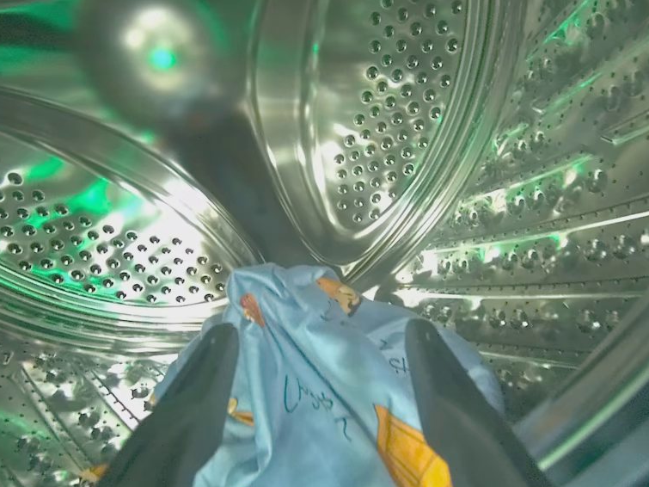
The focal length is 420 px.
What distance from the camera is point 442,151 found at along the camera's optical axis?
0.346m

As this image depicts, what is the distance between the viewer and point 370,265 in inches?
15.47

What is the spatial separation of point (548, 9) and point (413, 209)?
0.175m

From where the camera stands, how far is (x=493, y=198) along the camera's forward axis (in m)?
0.318

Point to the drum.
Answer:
(41, 217)

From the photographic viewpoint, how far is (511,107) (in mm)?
309

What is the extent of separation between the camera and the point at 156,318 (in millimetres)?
361

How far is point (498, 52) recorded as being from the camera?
0.308 m

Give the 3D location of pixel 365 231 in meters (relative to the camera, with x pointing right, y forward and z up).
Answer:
(0.037, 0.379, 0.011)

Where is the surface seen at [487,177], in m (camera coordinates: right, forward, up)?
(0.128, 0.327, 0.051)

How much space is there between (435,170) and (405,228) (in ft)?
0.185

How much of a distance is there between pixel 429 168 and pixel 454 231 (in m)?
0.057

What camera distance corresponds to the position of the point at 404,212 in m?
0.373

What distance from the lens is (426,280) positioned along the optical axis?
36.1cm
